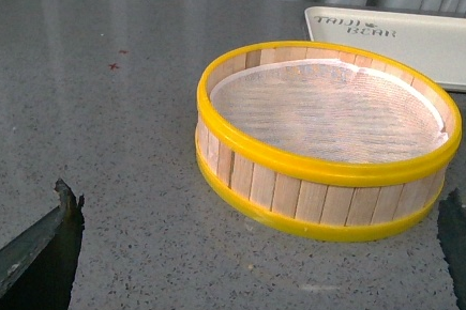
Prompt: what's the forward distance to the yellow-rimmed wooden steamer basket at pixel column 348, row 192 from the fingertips along the gripper's pointing direction
(A) 5.5 in
(B) 1.6 in
(C) 3.0 in
Response: A

Prompt: hmm, the yellow-rimmed wooden steamer basket... left of my hand or right?
(A) right
(B) left
Response: A

